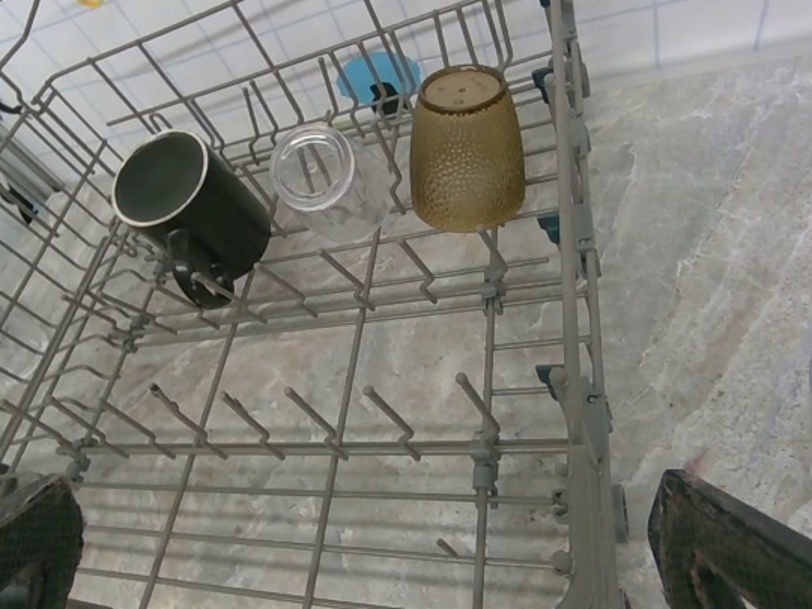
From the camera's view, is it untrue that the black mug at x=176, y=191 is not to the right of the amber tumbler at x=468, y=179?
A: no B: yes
A: no
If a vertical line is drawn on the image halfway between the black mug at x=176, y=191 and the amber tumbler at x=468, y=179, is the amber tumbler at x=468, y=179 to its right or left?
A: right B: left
A: right
